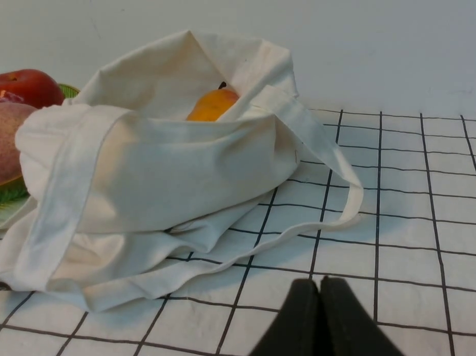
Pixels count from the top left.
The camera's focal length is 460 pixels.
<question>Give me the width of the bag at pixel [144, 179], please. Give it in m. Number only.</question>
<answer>0.259</answer>
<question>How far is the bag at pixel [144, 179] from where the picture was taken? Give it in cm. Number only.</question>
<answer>31.4</answer>
